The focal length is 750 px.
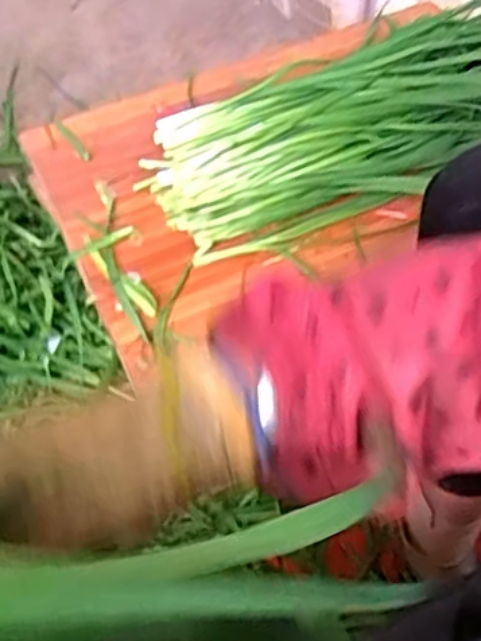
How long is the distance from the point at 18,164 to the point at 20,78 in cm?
23.3

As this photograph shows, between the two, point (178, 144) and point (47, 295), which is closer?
point (178, 144)

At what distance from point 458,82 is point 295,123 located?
0.177 m

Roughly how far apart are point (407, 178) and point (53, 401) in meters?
0.483

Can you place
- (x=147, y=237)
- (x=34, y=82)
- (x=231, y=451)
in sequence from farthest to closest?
(x=34, y=82) → (x=147, y=237) → (x=231, y=451)

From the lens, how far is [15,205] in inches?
40.50

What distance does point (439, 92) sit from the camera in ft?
2.336

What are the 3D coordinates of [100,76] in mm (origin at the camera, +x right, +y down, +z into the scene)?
(-252, -441, 1331)

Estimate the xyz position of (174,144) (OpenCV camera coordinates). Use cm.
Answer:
(-6.4, -17.1, 72.1)

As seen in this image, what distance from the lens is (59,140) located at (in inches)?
30.63

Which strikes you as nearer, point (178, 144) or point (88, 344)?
point (178, 144)

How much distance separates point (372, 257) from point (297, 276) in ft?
0.231

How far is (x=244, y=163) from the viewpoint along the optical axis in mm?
668

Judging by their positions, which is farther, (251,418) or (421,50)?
(421,50)

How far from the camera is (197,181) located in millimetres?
670

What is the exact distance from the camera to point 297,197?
0.679 m

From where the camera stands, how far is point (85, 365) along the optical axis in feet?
2.908

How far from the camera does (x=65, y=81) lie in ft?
4.338

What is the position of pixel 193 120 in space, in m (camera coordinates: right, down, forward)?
(-0.046, -0.195, 0.722)

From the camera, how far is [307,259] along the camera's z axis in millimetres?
671

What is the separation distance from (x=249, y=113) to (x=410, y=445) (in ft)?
1.651

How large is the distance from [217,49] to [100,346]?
71.0 cm

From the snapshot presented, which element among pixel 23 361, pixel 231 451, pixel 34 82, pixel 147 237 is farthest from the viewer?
pixel 34 82
